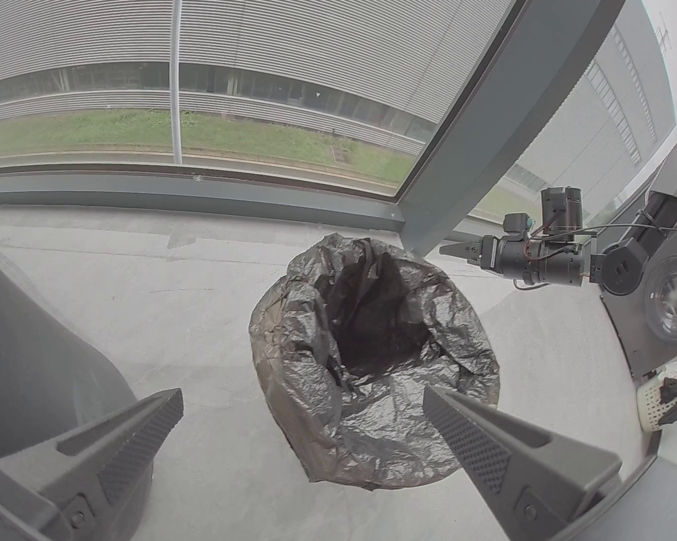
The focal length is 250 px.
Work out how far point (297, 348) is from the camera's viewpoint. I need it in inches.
~7.0 in.
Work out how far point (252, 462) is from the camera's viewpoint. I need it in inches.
~11.8 in.
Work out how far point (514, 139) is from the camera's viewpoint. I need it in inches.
~15.5 in.
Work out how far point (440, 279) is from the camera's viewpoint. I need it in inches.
~11.4 in.
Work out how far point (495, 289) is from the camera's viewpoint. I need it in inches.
~29.8 in.
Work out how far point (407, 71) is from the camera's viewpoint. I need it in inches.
~16.5 in.
